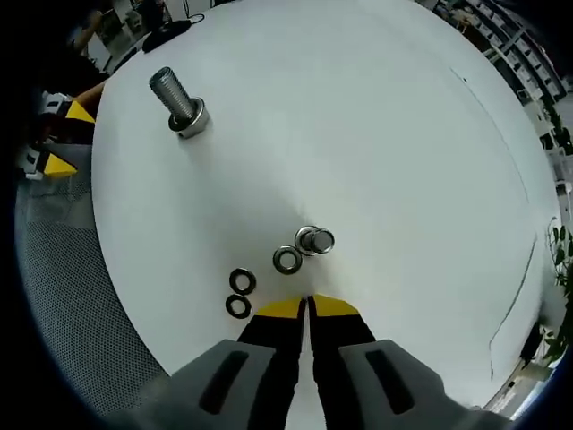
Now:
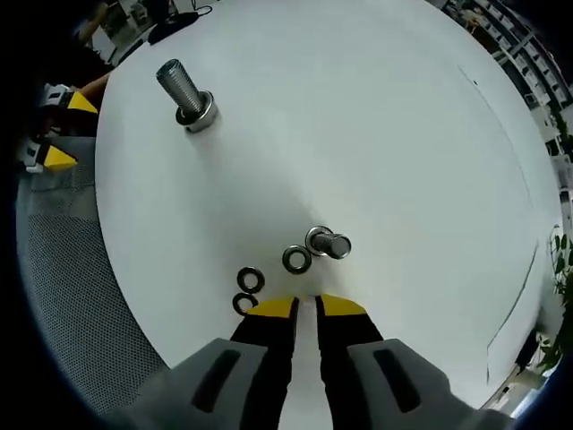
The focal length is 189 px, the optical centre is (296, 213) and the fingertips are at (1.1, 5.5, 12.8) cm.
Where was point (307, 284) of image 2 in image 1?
[298, 284]
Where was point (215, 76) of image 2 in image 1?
[208, 82]
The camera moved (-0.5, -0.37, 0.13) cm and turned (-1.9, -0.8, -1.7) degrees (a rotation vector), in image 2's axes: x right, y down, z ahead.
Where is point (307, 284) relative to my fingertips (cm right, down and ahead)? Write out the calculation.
In image 1: (298, 284)
Lens distortion: small
Without the rotation = (298, 284) rotated by (1.9, 0.8, 1.7) degrees = (299, 277)
Parallax in x = 299 − 307 = -8 px, too small to triangulate
Depth ≈ 12.2 cm
Right of the camera ≈ 0.7 cm
Down from the camera ≈ 4.8 cm
Offset = (right, down, depth) − fingertips = (0.7, 4.8, 12.2) − (1.1, 5.5, 12.8) = (-0.4, -0.7, -0.6) cm
Is that point where the fingertips would close? yes
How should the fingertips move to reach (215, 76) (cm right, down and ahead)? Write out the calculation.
In image 1: (208, 82)
Lens distortion: too large to triangulate
Depth ≈ 14.2 cm
Right of the camera ≈ -8.3 cm
Down from the camera ≈ -14.0 cm
Offset = (right, down, depth) − fingertips = (-8.3, -14.0, 14.2) − (1.1, 5.5, 12.8) = (-9.4, -19.5, 1.4) cm
Is that point where the fingertips would close? no
